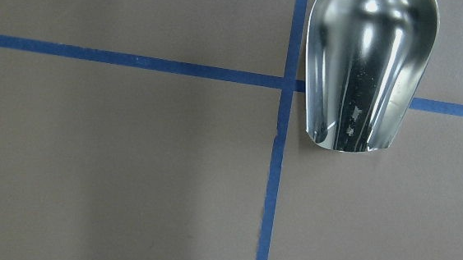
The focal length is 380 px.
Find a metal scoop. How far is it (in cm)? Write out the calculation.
Location: (373, 20)
Endpoints: (308, 34), (434, 41)
Span in the image = sqrt((434 - 308)^2 + (41 - 34)^2) = 126 px
Actual span ≈ 9.4 cm
Distance = focal length * actual span / span in the image = 380 * 9.4 / 126 = 28.3 cm
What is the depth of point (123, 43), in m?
0.311
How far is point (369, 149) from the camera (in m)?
0.303
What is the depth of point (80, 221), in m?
0.314
